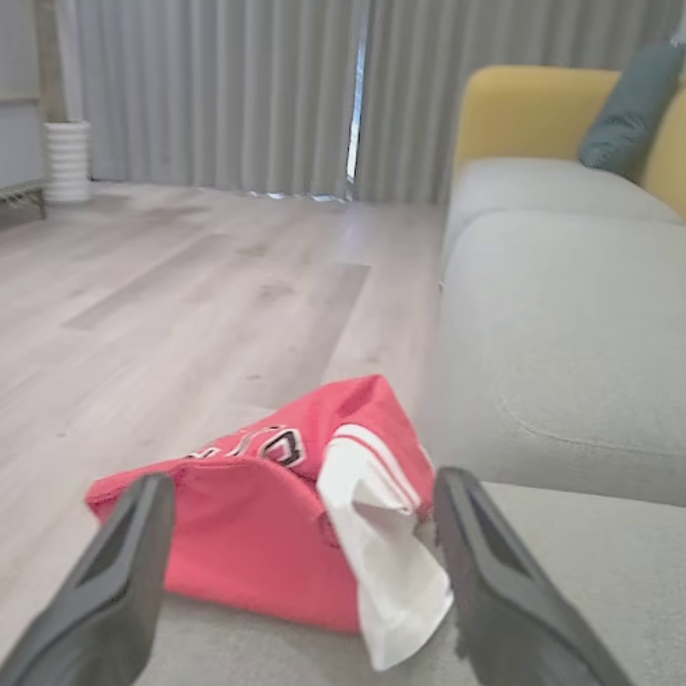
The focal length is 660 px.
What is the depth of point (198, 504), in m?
0.35
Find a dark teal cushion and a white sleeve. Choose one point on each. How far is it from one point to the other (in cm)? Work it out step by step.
Dark teal cushion: pixel (619, 134), depth ≈ 211.5 cm
White sleeve: pixel (368, 495), depth ≈ 29.7 cm
Difference across the image ≈ 143.1 cm
Depth difference = 211.5 - 29.7 = 181.8 cm
Total distance = sqrt(difference across the image^2 + depth difference^2) = sqrt(143.1^2 + 181.8^2) = 231.4 cm
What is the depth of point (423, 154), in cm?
348.3
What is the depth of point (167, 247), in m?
2.51
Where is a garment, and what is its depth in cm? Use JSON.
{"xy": [302, 495], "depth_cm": 30.1}
